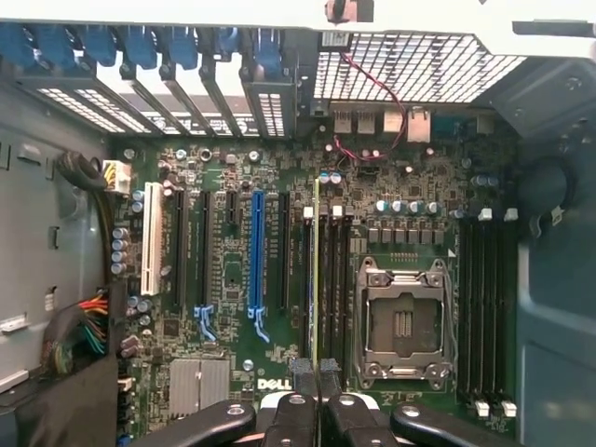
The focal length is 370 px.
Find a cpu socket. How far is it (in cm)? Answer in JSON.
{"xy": [402, 344], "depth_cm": 28.7}
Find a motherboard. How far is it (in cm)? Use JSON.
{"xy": [264, 255], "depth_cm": 29.1}
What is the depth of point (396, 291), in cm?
28.3
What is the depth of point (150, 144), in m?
0.294
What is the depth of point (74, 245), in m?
0.255
